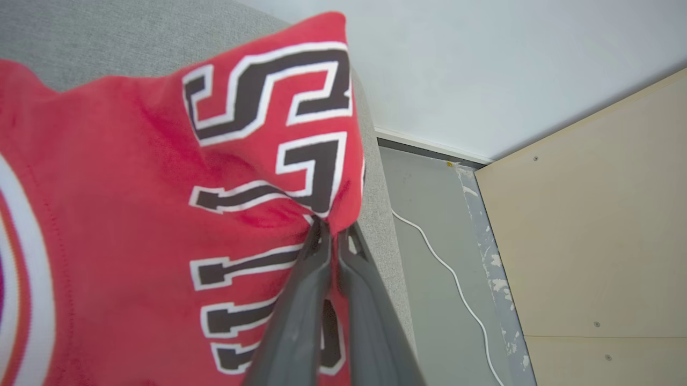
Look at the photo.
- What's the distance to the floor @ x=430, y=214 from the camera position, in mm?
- 802 millimetres
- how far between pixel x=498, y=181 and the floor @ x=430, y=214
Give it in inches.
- 11.0 inches
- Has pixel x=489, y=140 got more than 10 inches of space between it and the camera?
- yes
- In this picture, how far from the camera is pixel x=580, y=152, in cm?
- 65.2 centimetres
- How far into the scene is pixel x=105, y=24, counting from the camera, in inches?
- 7.1 inches
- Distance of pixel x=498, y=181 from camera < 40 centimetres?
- no
